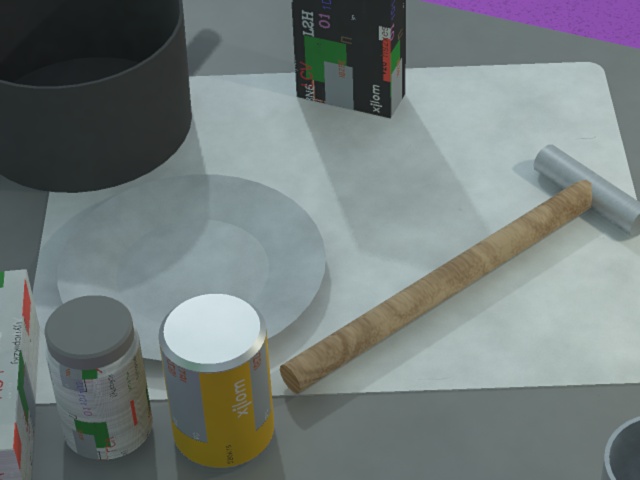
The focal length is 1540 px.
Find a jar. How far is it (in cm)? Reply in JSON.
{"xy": [98, 377], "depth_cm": 104.4}
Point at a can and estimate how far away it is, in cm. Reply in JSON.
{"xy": [217, 379], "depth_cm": 103.1}
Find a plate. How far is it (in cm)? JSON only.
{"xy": [195, 251], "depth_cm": 126.1}
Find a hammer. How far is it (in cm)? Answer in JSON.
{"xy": [470, 265], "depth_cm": 121.1}
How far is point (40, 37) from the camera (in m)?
1.433
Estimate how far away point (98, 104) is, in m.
1.264
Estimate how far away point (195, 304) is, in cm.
106.7
